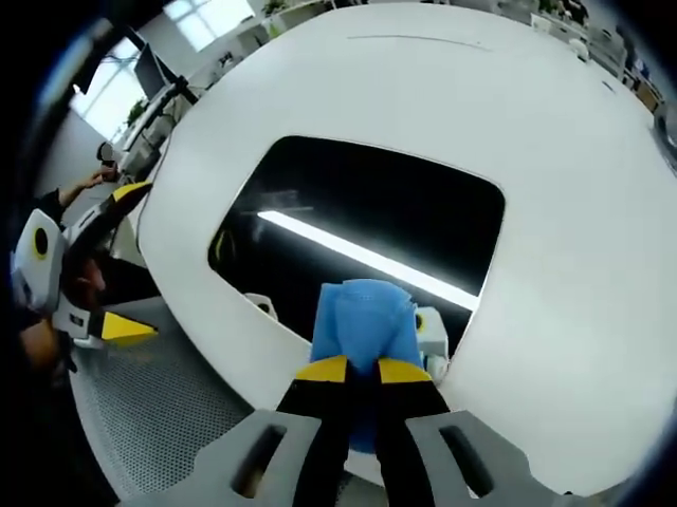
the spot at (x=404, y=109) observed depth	0.186 metres
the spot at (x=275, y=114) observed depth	0.242 metres
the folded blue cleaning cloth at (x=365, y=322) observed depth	0.100 metres
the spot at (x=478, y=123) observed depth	0.160 metres
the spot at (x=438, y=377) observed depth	0.110 metres
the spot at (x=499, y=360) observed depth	0.109 metres
